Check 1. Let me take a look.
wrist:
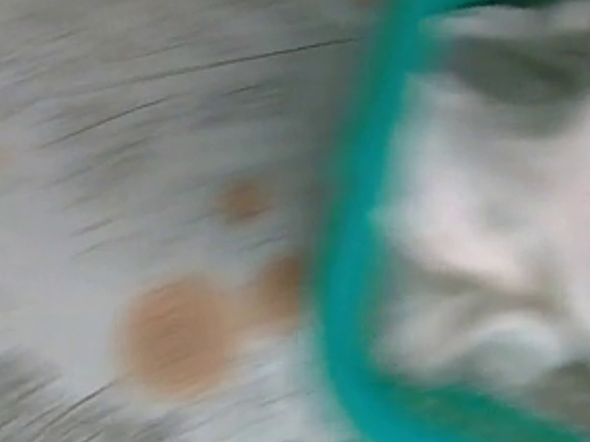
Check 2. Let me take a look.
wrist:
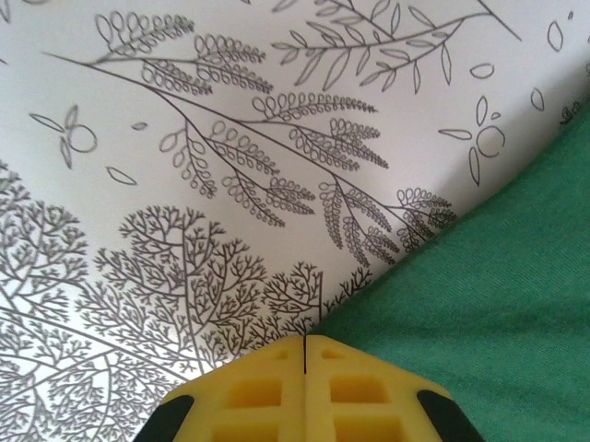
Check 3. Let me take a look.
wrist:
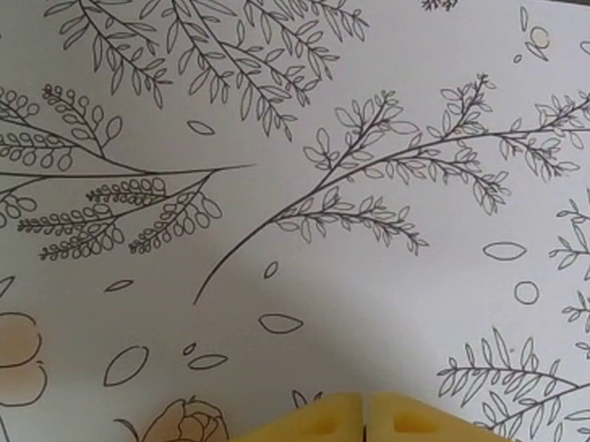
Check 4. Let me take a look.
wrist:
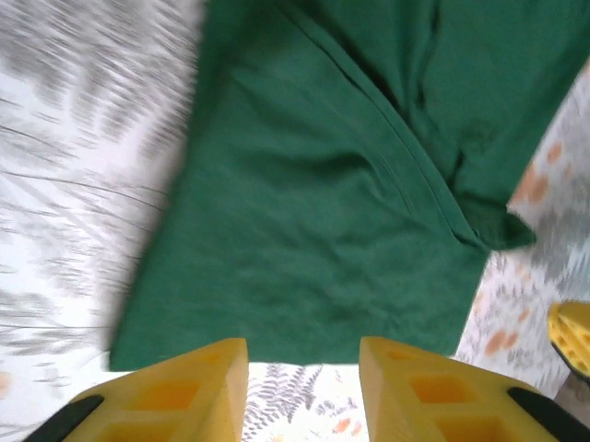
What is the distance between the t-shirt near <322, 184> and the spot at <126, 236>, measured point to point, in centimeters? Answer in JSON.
{"result_cm": 11.7}
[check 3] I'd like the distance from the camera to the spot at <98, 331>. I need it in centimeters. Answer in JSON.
{"result_cm": 12.6}
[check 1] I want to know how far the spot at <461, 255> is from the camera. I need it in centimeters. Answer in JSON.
{"result_cm": 25.5}
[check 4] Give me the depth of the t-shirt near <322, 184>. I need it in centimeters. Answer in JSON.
{"result_cm": 22.7}
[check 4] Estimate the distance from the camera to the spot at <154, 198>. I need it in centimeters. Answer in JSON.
{"result_cm": 18.2}
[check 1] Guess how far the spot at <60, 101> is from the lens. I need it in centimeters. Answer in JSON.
{"result_cm": 27.7}
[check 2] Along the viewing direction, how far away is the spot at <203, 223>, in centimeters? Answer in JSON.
{"result_cm": 8.6}
